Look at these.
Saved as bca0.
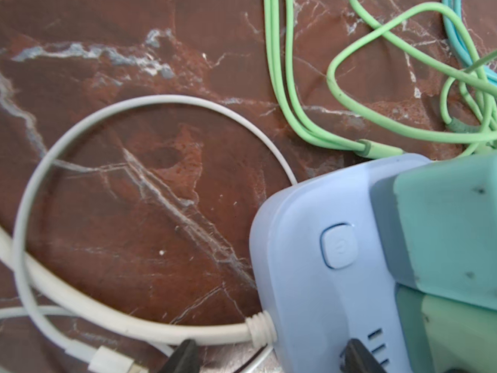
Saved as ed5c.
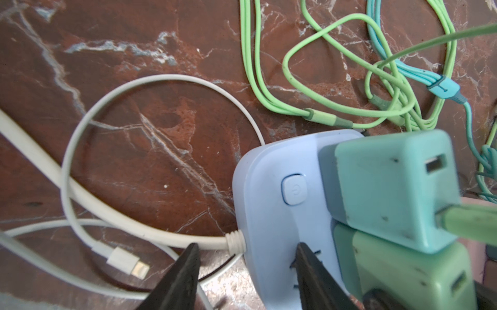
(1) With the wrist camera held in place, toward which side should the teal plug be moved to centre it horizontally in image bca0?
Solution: Left.
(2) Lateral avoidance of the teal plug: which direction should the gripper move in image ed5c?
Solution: Left.
